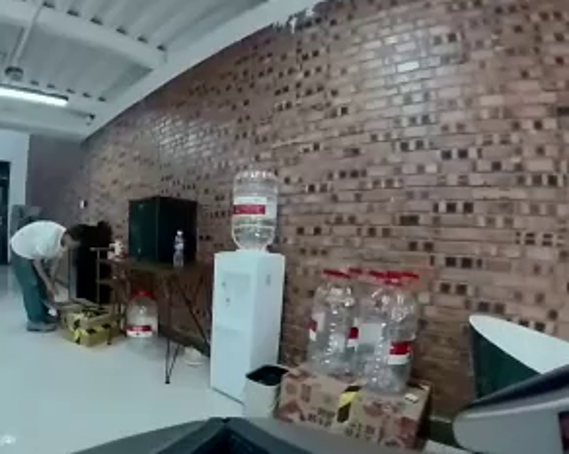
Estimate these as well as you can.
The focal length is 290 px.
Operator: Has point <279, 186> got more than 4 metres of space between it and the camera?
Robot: Nope
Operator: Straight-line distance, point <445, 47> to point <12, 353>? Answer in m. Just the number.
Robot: 3.41
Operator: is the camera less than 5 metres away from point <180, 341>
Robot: Yep
